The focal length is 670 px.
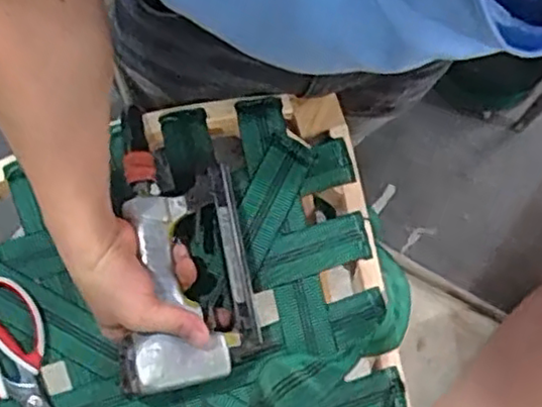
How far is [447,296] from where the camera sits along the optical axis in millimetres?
1386

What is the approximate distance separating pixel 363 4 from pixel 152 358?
1.105 feet

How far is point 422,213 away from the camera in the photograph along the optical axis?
4.652ft

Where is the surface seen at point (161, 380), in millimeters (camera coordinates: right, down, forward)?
(-90, 146, 556)

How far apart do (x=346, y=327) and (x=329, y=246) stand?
78 mm

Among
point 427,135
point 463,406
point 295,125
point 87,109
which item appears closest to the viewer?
point 463,406

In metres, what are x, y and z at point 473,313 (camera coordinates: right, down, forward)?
(0.409, 0.222, 1.372)

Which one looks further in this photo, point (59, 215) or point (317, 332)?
point (317, 332)

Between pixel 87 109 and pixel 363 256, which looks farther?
pixel 363 256

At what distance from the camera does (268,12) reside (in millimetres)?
392

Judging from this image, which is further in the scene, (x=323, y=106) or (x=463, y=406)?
(x=323, y=106)

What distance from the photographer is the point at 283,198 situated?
0.653 meters

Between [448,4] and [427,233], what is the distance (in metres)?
1.125

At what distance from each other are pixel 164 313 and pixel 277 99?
0.794 feet

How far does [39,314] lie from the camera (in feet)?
2.011

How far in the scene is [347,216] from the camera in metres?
0.653

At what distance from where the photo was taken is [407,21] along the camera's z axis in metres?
0.390

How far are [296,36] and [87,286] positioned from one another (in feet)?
0.902

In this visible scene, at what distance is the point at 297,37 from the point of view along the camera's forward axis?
434 millimetres

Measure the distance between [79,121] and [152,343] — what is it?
20.1 centimetres

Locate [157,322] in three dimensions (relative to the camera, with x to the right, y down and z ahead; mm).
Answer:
(-94, 99, 558)

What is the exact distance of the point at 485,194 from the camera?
4.694 ft

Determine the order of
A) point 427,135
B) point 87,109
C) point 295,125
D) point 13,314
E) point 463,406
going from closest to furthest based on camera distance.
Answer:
point 463,406, point 87,109, point 13,314, point 295,125, point 427,135
